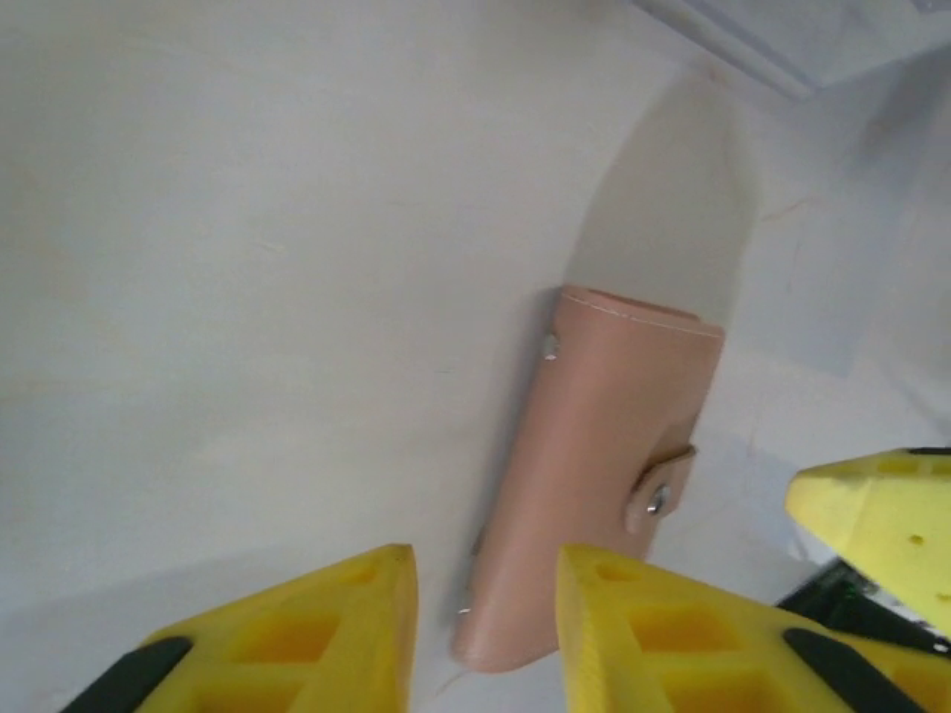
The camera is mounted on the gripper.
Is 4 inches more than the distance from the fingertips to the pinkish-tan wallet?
Yes
